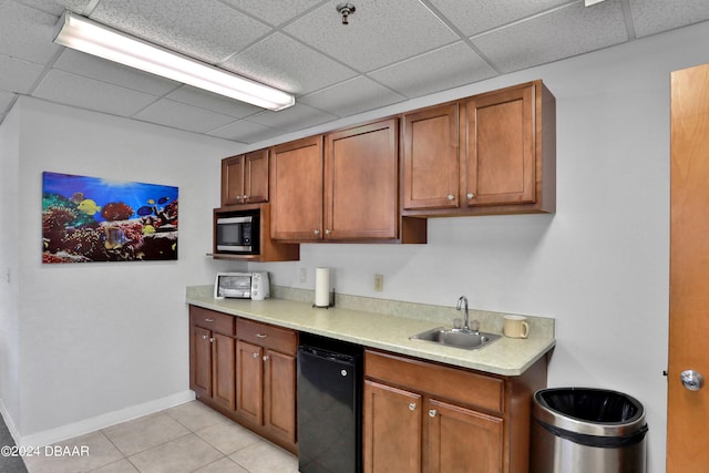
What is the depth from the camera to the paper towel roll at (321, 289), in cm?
316.4
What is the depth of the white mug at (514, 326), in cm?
220.9
